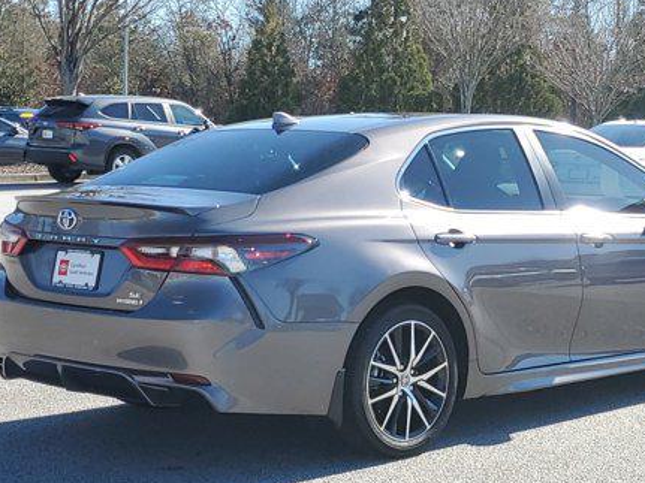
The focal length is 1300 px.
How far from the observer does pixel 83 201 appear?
551 centimetres

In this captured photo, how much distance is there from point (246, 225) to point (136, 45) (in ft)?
182

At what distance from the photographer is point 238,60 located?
57.4 metres

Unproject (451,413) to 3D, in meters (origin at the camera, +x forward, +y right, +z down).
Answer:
(6.33, 0.63, 0.84)

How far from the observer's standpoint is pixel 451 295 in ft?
18.7

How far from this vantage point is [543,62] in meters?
48.4

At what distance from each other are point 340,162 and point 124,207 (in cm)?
99

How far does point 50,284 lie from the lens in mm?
5556

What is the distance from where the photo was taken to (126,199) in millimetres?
5486

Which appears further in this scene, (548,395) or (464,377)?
(548,395)

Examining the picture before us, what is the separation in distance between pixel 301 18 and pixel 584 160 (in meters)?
52.9

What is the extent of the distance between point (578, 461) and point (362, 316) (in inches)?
46.4

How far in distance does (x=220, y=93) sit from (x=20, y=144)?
29.4 m

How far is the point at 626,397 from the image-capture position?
6.98m

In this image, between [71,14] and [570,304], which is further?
[71,14]

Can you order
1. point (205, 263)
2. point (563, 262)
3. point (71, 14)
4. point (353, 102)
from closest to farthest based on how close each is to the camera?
point (205, 263) → point (563, 262) → point (71, 14) → point (353, 102)

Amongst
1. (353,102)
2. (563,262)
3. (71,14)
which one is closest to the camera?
(563,262)

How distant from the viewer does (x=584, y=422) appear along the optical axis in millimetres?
6370

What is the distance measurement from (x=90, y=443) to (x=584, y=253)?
2529mm

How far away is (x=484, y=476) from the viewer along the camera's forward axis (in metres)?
5.38

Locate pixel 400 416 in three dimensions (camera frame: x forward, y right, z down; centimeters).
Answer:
(562, 34, 76)

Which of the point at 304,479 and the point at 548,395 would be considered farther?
the point at 548,395

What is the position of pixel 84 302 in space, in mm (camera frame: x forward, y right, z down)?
(5382, -978, 253)
